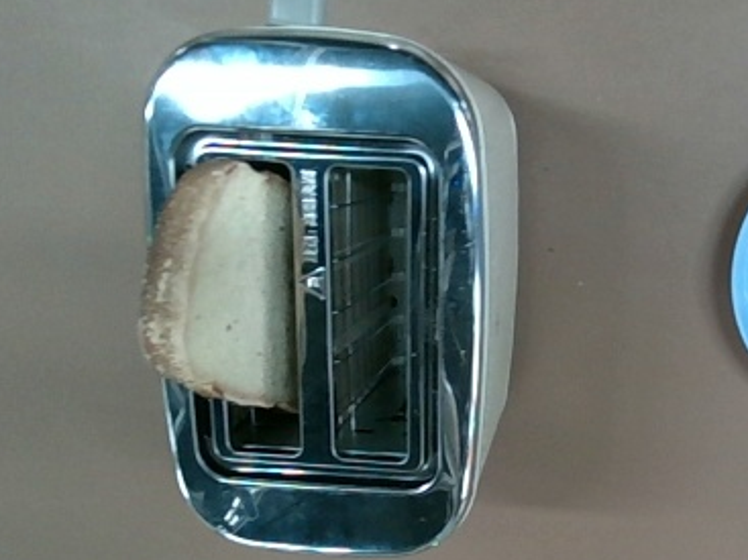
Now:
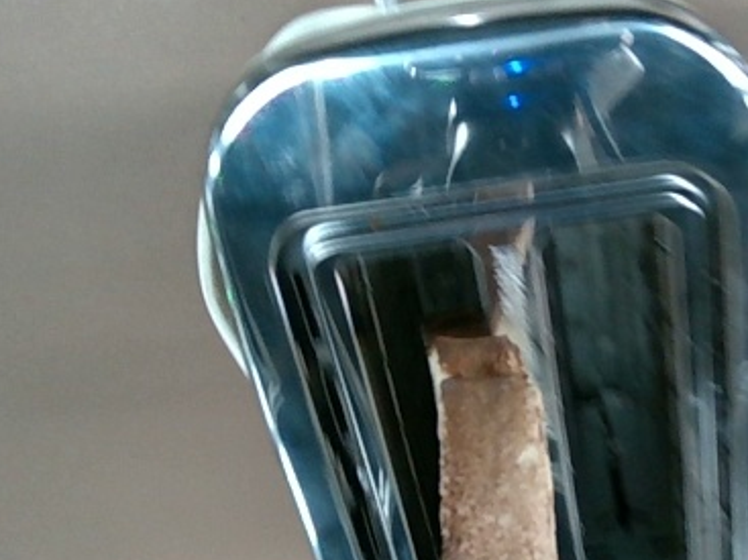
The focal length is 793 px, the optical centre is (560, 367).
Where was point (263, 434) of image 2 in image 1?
hidden
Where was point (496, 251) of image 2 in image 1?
[304, 171]
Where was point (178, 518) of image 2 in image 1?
[99, 413]
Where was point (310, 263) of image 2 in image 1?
[193, 156]
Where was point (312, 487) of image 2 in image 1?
hidden
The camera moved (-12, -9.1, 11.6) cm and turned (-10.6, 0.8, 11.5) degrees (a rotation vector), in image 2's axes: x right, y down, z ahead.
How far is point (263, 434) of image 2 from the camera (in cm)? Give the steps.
Match in image 1: hidden, so can't triangulate
Estimated depth ~ 43.0 cm
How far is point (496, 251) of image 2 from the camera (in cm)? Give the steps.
Match in image 1: (304, 171)
Lens distortion: small
Corrected for the turn = (304, 171) rotated by (10.6, -0.8, -11.5) degrees = (224, 67)
Parallax in x = 224 - 496 = -272 px
Pixels from centre = 224 - 560 = -336 px
Depth = (focal length * move right - pixels from centre * move ahead) / parallax = (793 * (-12) - (-336) * 11.6) / (-272) = (-9516 - (-3897.6)) / (-272) = -5618.4 / (-272) = 20.7 cm
